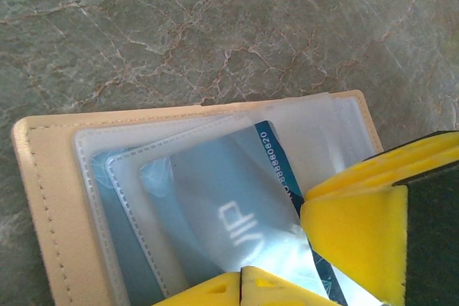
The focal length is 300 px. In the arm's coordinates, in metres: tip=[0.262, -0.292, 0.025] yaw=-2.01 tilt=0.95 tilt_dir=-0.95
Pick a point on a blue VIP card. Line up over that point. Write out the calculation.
Blue VIP card: pixel (143, 291)
Spot straight below the gripper: (223, 284)
Offset right in the image: about -0.028 m
Offset up in the image: about -0.002 m
Image right, in the arm's axes = (cos(yaw), sin(yaw)) = (cos(-2.01), sin(-2.01)) = (-0.425, -0.905)
Image up, in the arm's axes = (-sin(yaw), cos(yaw)) = (0.905, -0.425)
Move = offset right * image right + offset up * image up = -0.028 * (-0.425, -0.905) + (-0.002) * (0.905, -0.425) = (0.010, 0.026) m
Goal = tip + move = (0.262, -0.292) + (0.010, 0.026) = (0.272, -0.266) m
Distance to move = sqrt(0.010^2 + 0.026^2) = 0.028 m
Lined up before the move (within 0.02 m)? 0.028 >= 0.02, so no
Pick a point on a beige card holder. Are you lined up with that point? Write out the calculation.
Beige card holder: pixel (43, 138)
Spot straight below the gripper: (223, 284)
Offset right in the image: about -0.061 m
Offset up in the image: about 0.040 m
Image right, in the arm's axes = (cos(yaw), sin(yaw)) = (cos(-2.01), sin(-2.01)) = (-0.425, -0.905)
Image up, in the arm's axes = (-sin(yaw), cos(yaw)) = (0.905, -0.425)
Move = offset right * image right + offset up * image up = -0.061 * (-0.425, -0.905) + 0.040 * (0.905, -0.425) = (0.062, 0.038) m
Goal = tip + move = (0.262, -0.292) + (0.062, 0.038) = (0.324, -0.254) m
Distance to move = sqrt(0.062^2 + 0.038^2) = 0.073 m
Lined up (within 0.02 m)? 0.073 >= 0.02, so no
